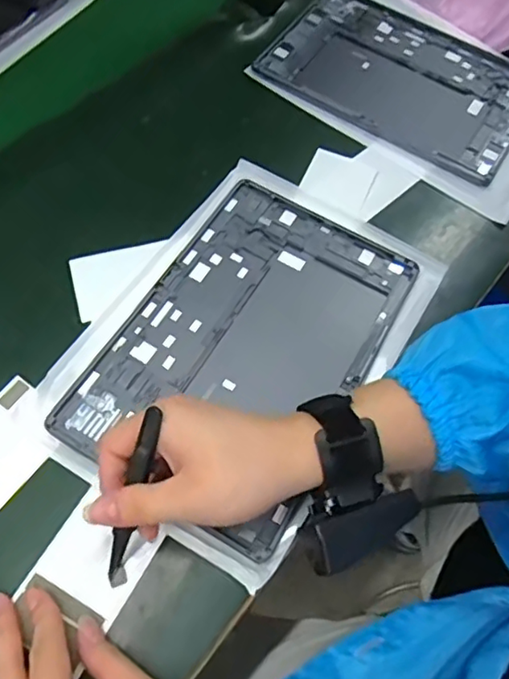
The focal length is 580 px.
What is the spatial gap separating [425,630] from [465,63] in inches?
20.80

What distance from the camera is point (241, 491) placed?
0.31 m

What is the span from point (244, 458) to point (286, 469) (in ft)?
0.08

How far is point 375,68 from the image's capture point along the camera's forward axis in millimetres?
578

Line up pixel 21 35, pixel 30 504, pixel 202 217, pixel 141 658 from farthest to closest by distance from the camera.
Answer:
pixel 21 35 > pixel 202 217 > pixel 30 504 > pixel 141 658

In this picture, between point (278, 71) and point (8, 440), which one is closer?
point (8, 440)

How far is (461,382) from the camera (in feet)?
1.10

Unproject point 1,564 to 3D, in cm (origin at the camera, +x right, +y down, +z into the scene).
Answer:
(-14.9, 13.2, 35.0)

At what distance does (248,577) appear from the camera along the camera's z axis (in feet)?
1.14

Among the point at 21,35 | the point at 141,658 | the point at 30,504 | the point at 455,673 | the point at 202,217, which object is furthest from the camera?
the point at 21,35

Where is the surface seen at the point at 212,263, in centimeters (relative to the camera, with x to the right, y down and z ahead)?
(-3.3, -6.0, 45.3)

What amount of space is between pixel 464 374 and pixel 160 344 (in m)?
0.21

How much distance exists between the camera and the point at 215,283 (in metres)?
0.45

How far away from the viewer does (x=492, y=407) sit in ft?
1.09

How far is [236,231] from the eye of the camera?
1.532 feet

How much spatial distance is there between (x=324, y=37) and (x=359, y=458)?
18.40 inches

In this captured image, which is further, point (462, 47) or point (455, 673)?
point (462, 47)

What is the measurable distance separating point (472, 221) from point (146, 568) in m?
0.38

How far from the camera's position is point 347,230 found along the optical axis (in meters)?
0.47

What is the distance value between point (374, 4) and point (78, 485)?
573 millimetres

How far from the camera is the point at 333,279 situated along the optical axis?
1.501 feet

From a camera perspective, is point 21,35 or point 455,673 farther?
point 21,35

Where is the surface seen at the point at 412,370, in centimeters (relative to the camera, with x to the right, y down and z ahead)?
(9.6, 1.8, 35.0)
